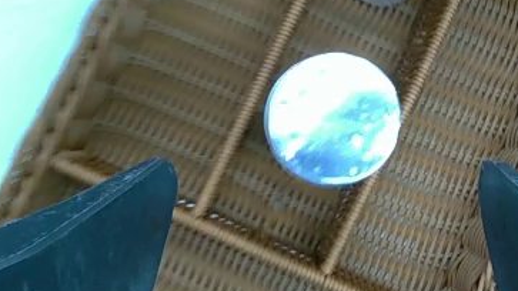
A gripper closing on the silver lid at (331, 117) needs an opening of about 2.3 inches.
